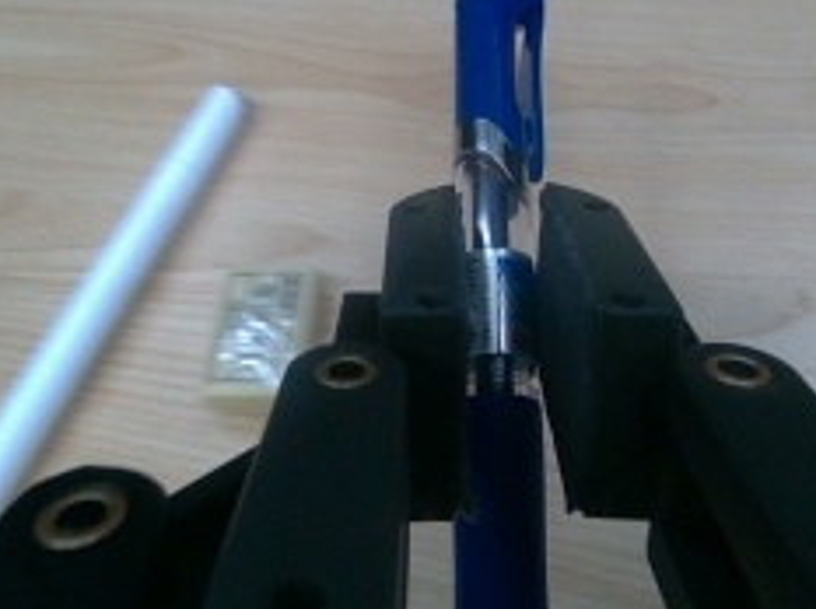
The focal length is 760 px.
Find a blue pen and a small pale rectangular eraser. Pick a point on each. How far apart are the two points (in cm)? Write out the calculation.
Blue pen: at (492, 159), depth ~ 11.9 cm
Small pale rectangular eraser: at (267, 313), depth ~ 17.2 cm
Difference across the image ~ 5.5 cm
Depth difference = 17.2 - 11.9 = 5.3 cm
Straight-line distance = sqrt(difference across the image**2 + depth difference**2) = sqrt(5.5**2 + 5.3**2) = 7.6 cm
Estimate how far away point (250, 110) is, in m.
0.23
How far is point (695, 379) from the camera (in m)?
0.07
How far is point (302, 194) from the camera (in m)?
0.21
